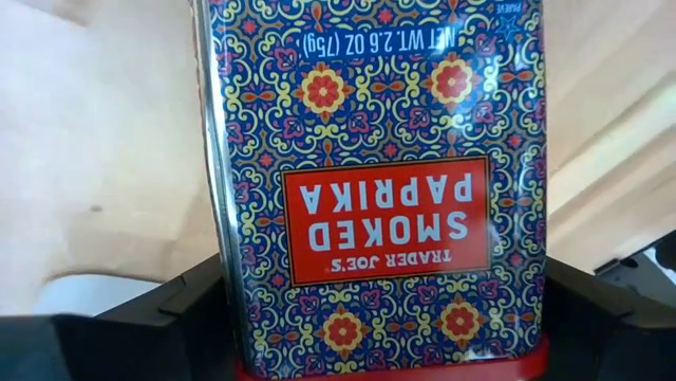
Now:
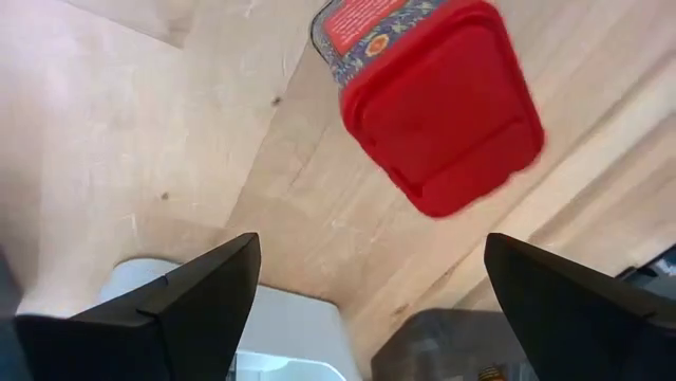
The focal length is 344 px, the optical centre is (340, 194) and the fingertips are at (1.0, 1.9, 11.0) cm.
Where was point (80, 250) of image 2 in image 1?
[11, 272]
